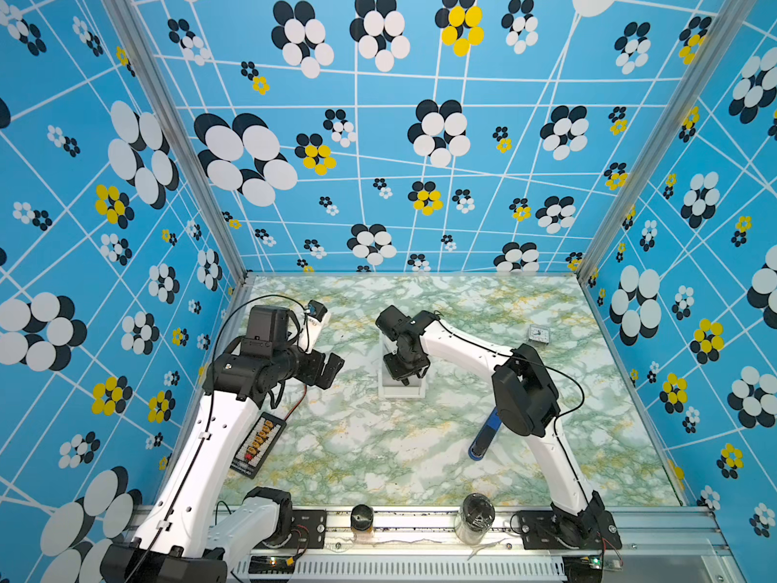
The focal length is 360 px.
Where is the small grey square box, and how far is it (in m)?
(540, 333), 1.041 m
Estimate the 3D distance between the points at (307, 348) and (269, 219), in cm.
61.7
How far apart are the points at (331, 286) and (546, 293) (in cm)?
70.7
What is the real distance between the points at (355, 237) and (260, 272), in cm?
37.6
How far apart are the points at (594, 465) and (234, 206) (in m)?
1.172
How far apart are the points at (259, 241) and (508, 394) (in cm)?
93.3
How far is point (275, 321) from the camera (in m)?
0.562
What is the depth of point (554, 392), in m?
0.598
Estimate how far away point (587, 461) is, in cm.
83.7
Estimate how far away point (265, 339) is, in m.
0.544
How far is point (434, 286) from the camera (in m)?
1.195
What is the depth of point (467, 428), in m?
0.893
